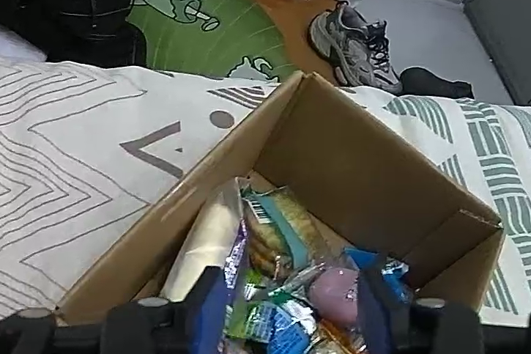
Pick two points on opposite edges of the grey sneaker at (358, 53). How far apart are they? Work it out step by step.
Real span ≈ 14.0 cm
Endpoints: (334, 72), (385, 33)
Apparent span = sqrt((385 - 334)^2 + (72 - 33)^2) = 64 px
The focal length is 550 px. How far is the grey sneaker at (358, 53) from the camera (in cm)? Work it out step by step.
Depth = focal length * real span / apparent span = 550 * 14.0 / 64 = 120.3 cm
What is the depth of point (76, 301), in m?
0.19
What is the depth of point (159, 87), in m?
0.36
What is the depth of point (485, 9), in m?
1.64
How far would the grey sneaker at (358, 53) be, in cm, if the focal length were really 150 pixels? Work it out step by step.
Depth = focal length * real span / apparent span = 150 * 14.0 / 64 = 32.8 cm
